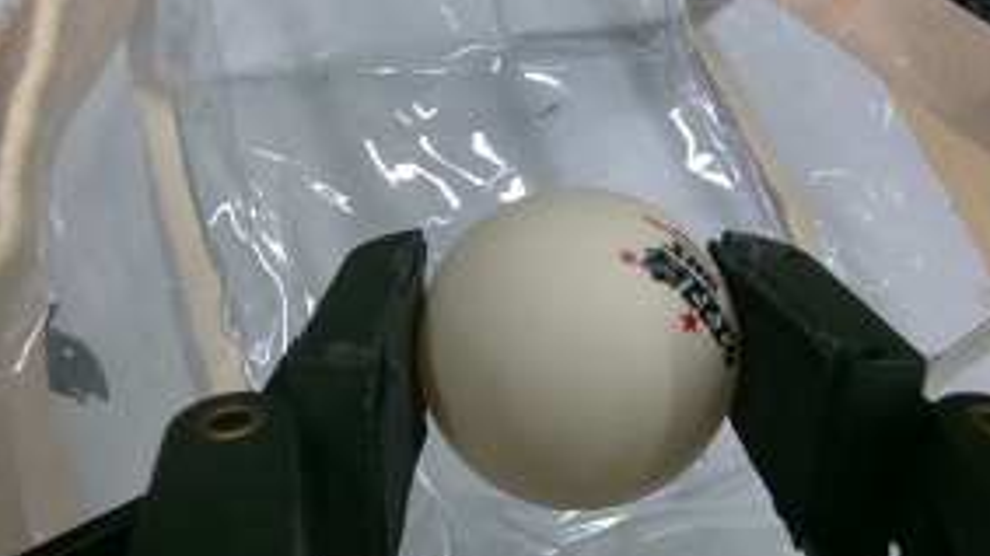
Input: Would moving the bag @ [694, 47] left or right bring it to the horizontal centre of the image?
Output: left
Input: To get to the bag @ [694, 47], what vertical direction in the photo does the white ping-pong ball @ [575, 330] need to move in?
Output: up
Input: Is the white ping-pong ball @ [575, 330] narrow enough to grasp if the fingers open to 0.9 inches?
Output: no
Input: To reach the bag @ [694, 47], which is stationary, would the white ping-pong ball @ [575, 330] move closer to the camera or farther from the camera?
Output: farther
